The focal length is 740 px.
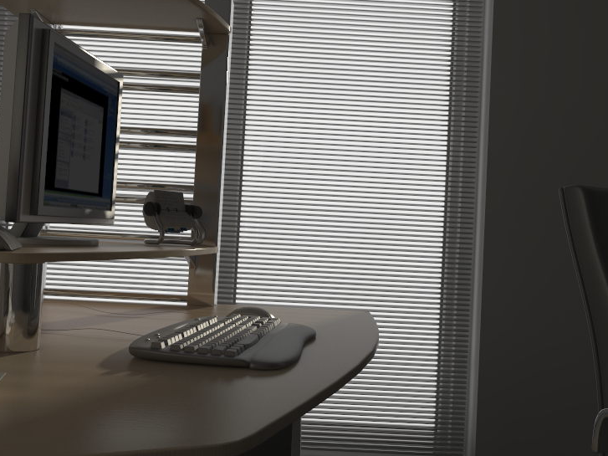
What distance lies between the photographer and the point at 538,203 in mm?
2841

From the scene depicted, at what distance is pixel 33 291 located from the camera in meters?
1.19

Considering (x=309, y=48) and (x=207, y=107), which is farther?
(x=309, y=48)

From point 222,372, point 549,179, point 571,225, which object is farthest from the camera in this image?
point 549,179

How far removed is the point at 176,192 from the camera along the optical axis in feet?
6.25

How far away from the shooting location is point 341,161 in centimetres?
302

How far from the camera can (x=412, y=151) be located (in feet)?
9.91

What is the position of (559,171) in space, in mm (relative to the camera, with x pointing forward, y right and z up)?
(2843, 983, 219)

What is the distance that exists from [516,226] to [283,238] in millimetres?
900

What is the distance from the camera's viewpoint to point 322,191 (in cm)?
302

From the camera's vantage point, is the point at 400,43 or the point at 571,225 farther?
the point at 400,43

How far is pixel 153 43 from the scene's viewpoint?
2.90 m

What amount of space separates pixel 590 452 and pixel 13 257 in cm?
243

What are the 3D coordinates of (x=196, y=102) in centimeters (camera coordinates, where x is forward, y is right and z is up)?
(289, -42, 49)

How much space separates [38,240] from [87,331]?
0.69ft

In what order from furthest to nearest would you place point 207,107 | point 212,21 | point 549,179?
point 549,179 > point 207,107 > point 212,21

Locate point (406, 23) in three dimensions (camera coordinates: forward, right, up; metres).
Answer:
(2.93, 0.41, 0.81)

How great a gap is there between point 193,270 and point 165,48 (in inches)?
49.4

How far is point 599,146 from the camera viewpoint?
112 inches

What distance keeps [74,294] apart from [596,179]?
1.97 m

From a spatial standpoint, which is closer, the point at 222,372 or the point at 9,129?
the point at 222,372

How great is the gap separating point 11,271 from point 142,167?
1.88m

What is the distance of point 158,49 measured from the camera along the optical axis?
292 centimetres
